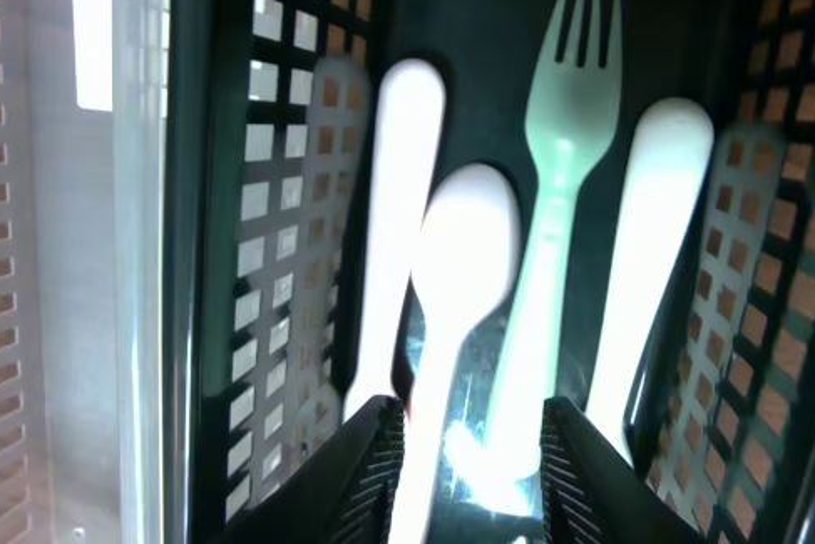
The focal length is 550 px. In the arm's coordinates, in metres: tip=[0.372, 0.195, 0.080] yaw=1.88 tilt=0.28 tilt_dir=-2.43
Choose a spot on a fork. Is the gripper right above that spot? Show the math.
Fork: at (571, 109)
Where the gripper would land: (498, 309)
Error right in the picture ≈ 0.020 m
Error up in the picture ≈ 0.061 m
Picture right, in the arm's axes = (cos(yaw), sin(yaw)) = (cos(1.88), sin(1.88)) = (-0.304, 0.953)
Picture up, in the arm's axes = (-sin(yaw), cos(yaw)) = (-0.953, -0.304)
Move = error right × picture right + error up × picture up = 0.020 × (-0.304, 0.953) + 0.061 × (-0.953, -0.304) = (-0.064, 0.001) m
New position = tip + move = (0.372, 0.195) + (-0.064, 0.001) = (0.308, 0.196) m
Distance to move = √((-0.064)² + 0.001²) = 0.064 m
Lined up (within 0.02 m)? 0.064 ≥ 0.02, so no
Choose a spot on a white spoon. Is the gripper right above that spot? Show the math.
White spoon: at (467, 245)
Where the gripper would land: (498, 309)
Error right in the picture ≈ -0.009 m
Error up in the picture ≈ 0.020 m
Picture right, in the arm's axes = (cos(yaw), sin(yaw)) = (cos(1.88), sin(1.88)) = (-0.304, 0.953)
Picture up, in the arm's axes = (-sin(yaw), cos(yaw)) = (-0.953, -0.304)
Move = error right × picture right + error up × picture up = -0.009 × (-0.304, 0.953) + 0.020 × (-0.953, -0.304) = (-0.016, -0.015) m
New position = tip + move = (0.372, 0.195) + (-0.016, -0.015) = (0.356, 0.180) m
Distance to move = √((-0.016)² + (-0.015)²) = 0.022 m
Lined up (within 0.02 m)? 0.022 ≥ 0.02, so no
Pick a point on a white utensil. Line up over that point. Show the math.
White utensil: at (412, 86)
Where the gripper would land: (498, 309)
Error right in the picture ≈ -0.026 m
Error up in the picture ≈ 0.068 m
Picture right, in the arm's axes = (cos(yaw), sin(yaw)) = (cos(1.88), sin(1.88)) = (-0.304, 0.953)
Picture up, in the arm's axes = (-sin(yaw), cos(yaw)) = (-0.953, -0.304)
Move = error right × picture right + error up × picture up = -0.026 × (-0.304, 0.953) + 0.068 × (-0.953, -0.304) = (-0.057, -0.045) m
New position = tip + move = (0.372, 0.195) + (-0.057, -0.045) = (0.315, 0.150) m
Distance to move = √((-0.057)² + (-0.045)²) = 0.073 m
Lined up already (within 0.02 m)? 0.073 ≥ 0.02, so no
